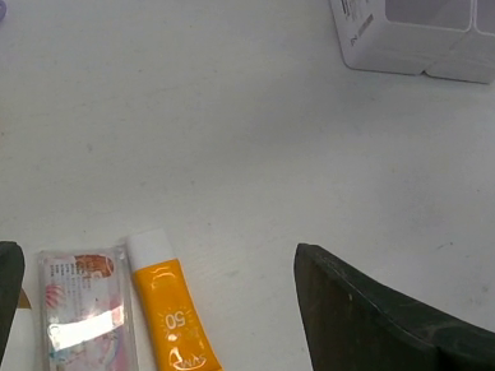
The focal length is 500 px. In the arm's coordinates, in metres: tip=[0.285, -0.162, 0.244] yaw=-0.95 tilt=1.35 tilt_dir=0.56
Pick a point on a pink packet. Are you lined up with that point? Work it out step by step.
Pink packet: at (86, 333)
Going straight down, the gripper lands at: (92, 361)
Offset right in the image ≈ -0.006 m
Offset up in the image ≈ 0.018 m
Image right, in the arm's axes = (cos(yaw), sin(yaw)) = (cos(-0.95), sin(-0.95)) = (0.582, -0.813)
Image up, in the arm's axes = (-sin(yaw), cos(yaw)) = (0.813, 0.582)
Move = offset right × image right + offset up × image up = -0.006 × (0.582, -0.813) + 0.018 × (0.813, 0.582) = (0.011, 0.015) m
Goal = tip + move = (0.285, -0.162) + (0.011, 0.015) = (0.296, -0.147) m
Distance to move = √(0.011² + 0.015²) = 0.019 m
Lined up (within 0.02 m)? 0.019 < 0.02, so yes
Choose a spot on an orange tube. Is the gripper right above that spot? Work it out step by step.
Orange tube: at (172, 328)
Going straight down, the gripper lands at: (92, 361)
Offset right in the image ≈ 0.053 m
Offset up in the image ≈ 0.023 m
Image right, in the arm's axes = (cos(yaw), sin(yaw)) = (cos(-0.95), sin(-0.95)) = (0.582, -0.813)
Image up, in the arm's axes = (-sin(yaw), cos(yaw)) = (0.813, 0.582)
Move = offset right × image right + offset up × image up = 0.053 × (0.582, -0.813) + 0.023 × (0.813, 0.582) = (0.050, -0.030) m
Goal = tip + move = (0.285, -0.162) + (0.050, -0.030) = (0.335, -0.192) m
Distance to move = √(0.050² + (-0.030)²) = 0.058 m
Lined up (within 0.02 m)? 0.058 ≥ 0.02, so no
